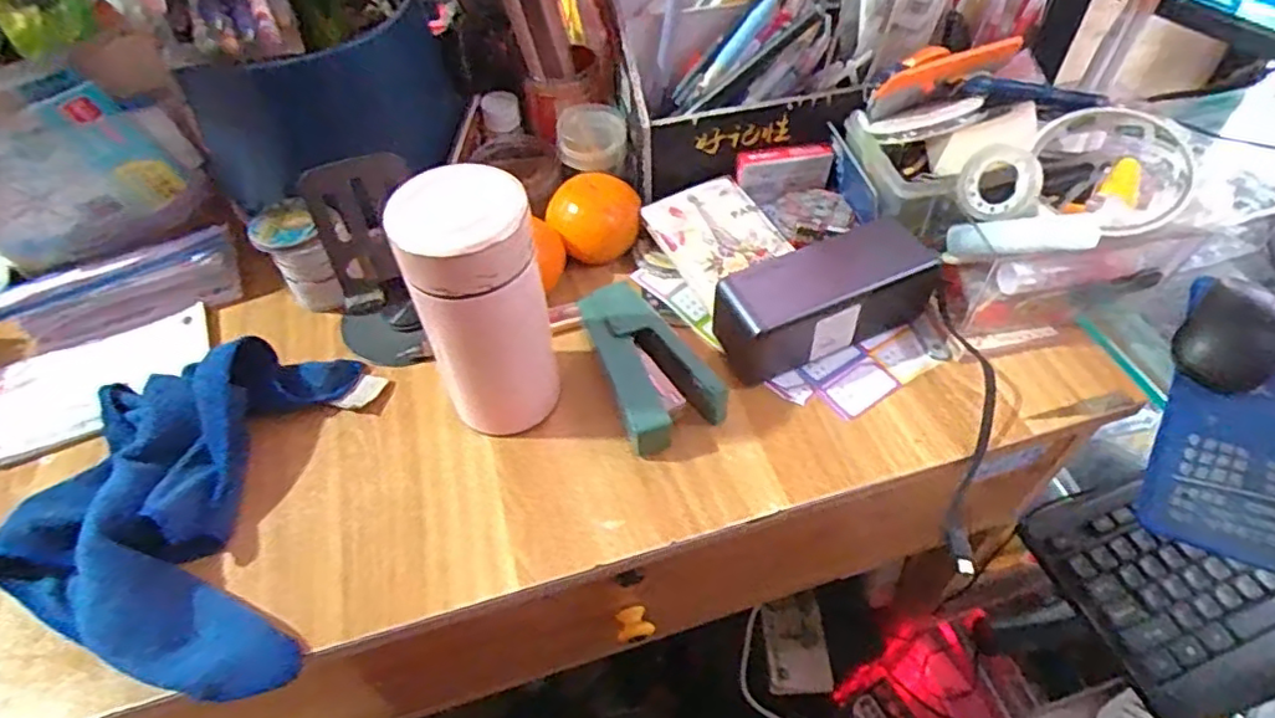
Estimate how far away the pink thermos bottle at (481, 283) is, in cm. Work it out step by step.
Opposite edges: (438, 167), (537, 426)
True size ≈ 14.7 cm
Apparent size = √((537 − 438)² + (426 − 167)²) = 277 px
Focal length ≈ 700 px
Depth = focal length × true size ÷ apparent size = 700 × 14.7 ÷ 277 = 37.1 cm
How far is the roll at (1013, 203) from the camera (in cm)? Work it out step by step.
Opposite edges: (956, 182), (1043, 182)
True size ≈ 5.2 cm
Apparent size = 1043 − 956 = 87 px
Depth = focal length × true size ÷ apparent size = 700 × 5.2 ÷ 87 = 41.8 cm
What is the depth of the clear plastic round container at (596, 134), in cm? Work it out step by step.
Opposite edges: (555, 138), (628, 138)
True size ≈ 5.3 cm
Apparent size = 628 − 555 = 73 px
Depth = focal length × true size ÷ apparent size = 700 × 5.3 ÷ 73 = 50.8 cm
